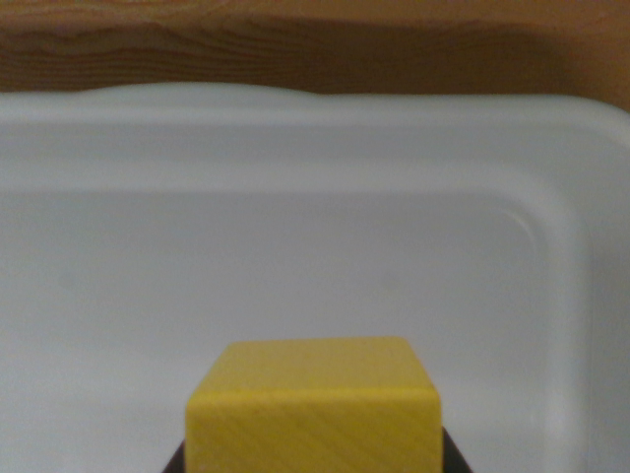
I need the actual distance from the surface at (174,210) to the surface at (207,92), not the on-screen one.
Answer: ~14.2 cm
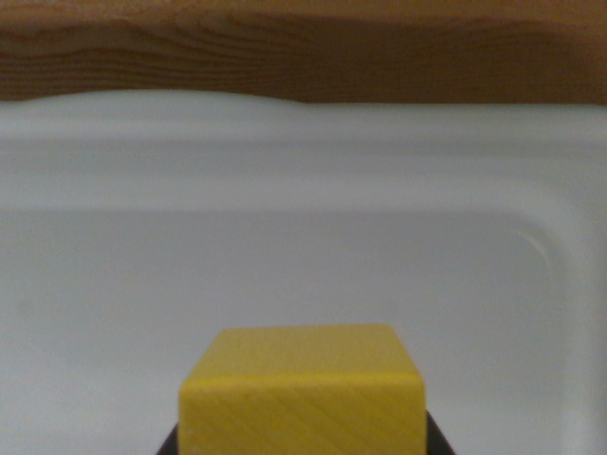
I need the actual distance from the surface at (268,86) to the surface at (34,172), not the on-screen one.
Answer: ~16.6 cm
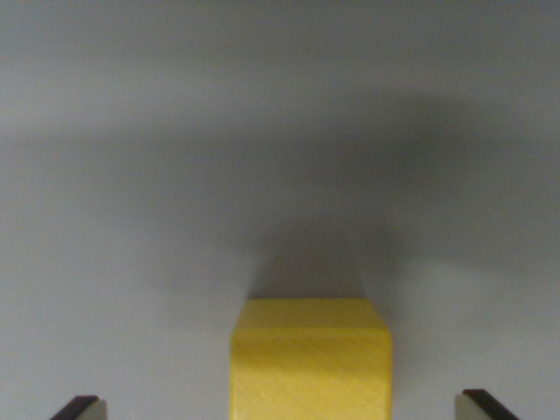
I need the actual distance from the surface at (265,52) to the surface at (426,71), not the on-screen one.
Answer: ~5.5 cm
